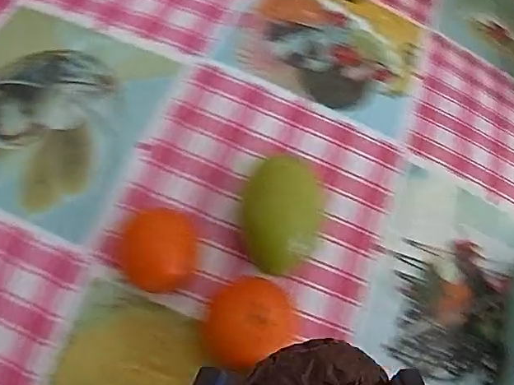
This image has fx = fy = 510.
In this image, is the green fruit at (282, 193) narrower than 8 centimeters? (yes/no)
yes

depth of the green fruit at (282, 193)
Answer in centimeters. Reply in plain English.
Relative to the camera, the green fruit at (282, 193) sits at a depth of 21.1 centimeters.

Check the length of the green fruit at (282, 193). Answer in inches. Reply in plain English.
Measured along its longest side, the green fruit at (282, 193) is about 2.1 inches.

